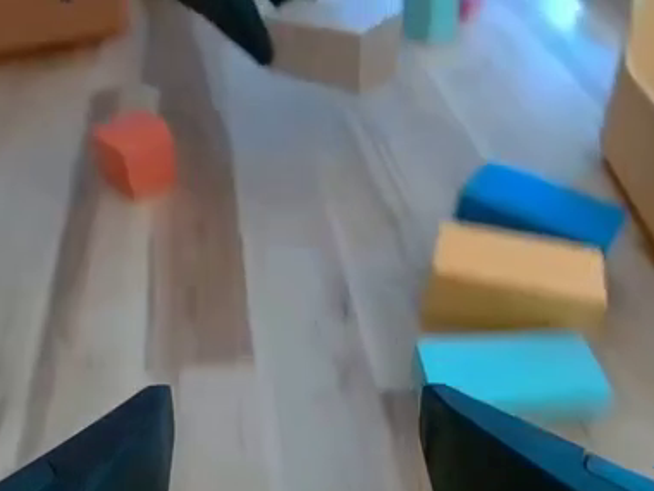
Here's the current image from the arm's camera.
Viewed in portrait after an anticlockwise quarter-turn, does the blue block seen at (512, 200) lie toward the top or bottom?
Top.
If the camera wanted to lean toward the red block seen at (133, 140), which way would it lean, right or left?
Left.
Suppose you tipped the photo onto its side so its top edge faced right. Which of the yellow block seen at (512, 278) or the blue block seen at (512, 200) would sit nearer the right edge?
The blue block.
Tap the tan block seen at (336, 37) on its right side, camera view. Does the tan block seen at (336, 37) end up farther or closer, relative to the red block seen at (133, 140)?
Closer.
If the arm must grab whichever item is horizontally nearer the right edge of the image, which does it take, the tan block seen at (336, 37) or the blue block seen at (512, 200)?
The blue block.
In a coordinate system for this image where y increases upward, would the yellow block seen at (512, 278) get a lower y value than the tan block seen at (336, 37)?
Yes.
